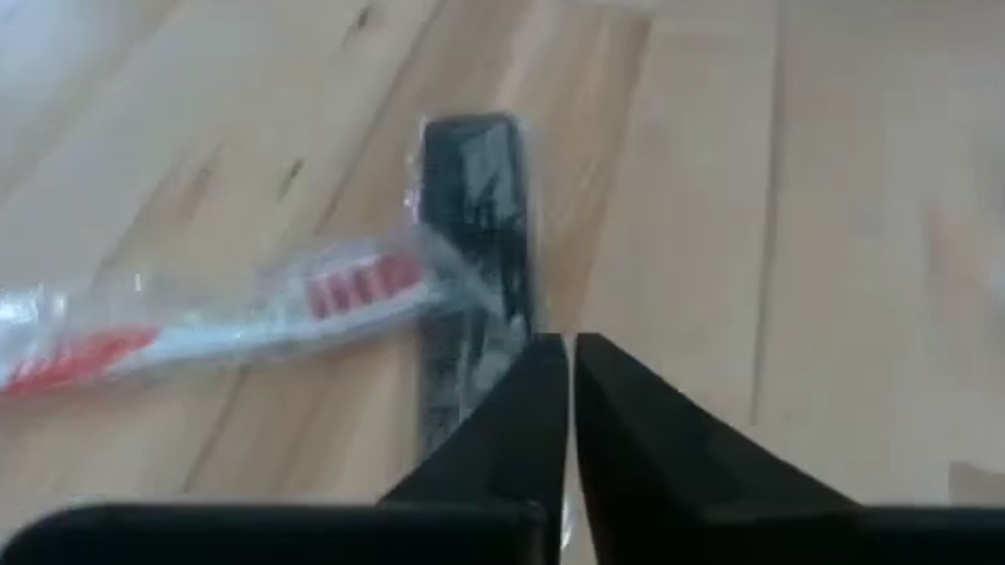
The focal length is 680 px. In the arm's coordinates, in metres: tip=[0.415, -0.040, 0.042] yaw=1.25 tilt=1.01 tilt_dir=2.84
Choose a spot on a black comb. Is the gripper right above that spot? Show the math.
Black comb: pixel (475, 243)
Where the gripper would land: (568, 474)
Offset right in the image: about -0.023 m
Offset up in the image: about 0.059 m
Image right, in the arm's axes = (cos(yaw), sin(yaw)) = (cos(1.25), sin(1.25)) = (0.315, 0.949)
Image up, in the arm's axes = (-sin(yaw), cos(yaw)) = (-0.949, 0.315)
Move = offset right * image right + offset up * image up = -0.023 * (0.315, 0.949) + 0.059 * (-0.949, 0.315) = (-0.063, -0.003) m
Goal = tip + move = (0.415, -0.040) + (-0.063, -0.003) = (0.352, -0.043) m
Length of the move = sqrt((-0.063)^2 + (-0.003)^2) = 0.063 m
Lined up (within 0.02 m)? 0.063 >= 0.02, so no
